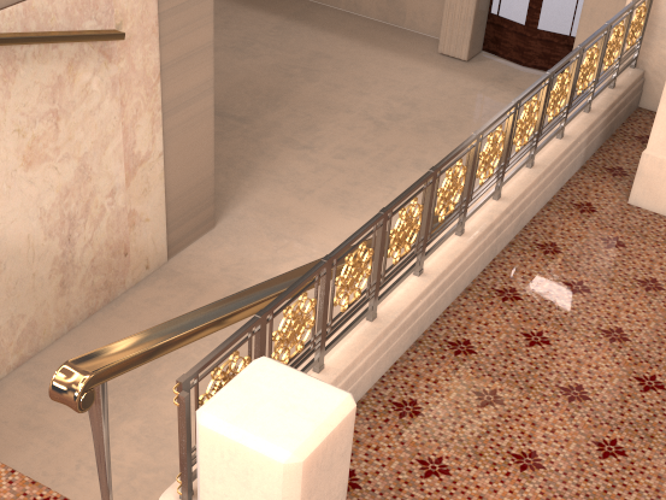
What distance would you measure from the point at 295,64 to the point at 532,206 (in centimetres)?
961

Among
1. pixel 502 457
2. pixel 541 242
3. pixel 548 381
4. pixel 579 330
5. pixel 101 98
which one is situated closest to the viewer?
pixel 502 457

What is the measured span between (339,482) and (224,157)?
957cm

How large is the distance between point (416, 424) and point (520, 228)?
5.86ft

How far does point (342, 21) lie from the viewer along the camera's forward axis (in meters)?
16.6

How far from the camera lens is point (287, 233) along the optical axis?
11.4 m

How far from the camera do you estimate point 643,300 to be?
539 centimetres

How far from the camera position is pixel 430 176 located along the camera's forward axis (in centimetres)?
466

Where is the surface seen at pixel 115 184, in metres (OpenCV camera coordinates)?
(-1.93, -0.56, 9.67)

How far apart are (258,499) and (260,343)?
0.69 meters

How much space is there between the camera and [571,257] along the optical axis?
568 centimetres

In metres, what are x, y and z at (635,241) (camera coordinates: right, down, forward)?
(1.65, -0.04, 5.87)

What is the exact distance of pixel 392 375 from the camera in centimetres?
473

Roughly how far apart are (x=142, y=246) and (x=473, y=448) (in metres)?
6.51

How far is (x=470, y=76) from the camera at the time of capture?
600 inches

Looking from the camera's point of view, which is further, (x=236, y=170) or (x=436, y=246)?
(x=236, y=170)

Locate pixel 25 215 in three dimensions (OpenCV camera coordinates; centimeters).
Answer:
(-247, -27, 876)

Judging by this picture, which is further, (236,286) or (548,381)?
(236,286)

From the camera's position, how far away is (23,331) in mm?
9152

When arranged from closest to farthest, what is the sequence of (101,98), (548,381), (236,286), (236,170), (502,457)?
(502,457)
(548,381)
(101,98)
(236,286)
(236,170)

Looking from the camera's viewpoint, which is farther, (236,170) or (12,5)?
(236,170)

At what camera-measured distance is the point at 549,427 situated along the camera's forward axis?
14.8 feet

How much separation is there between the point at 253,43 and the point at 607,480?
12.2 meters
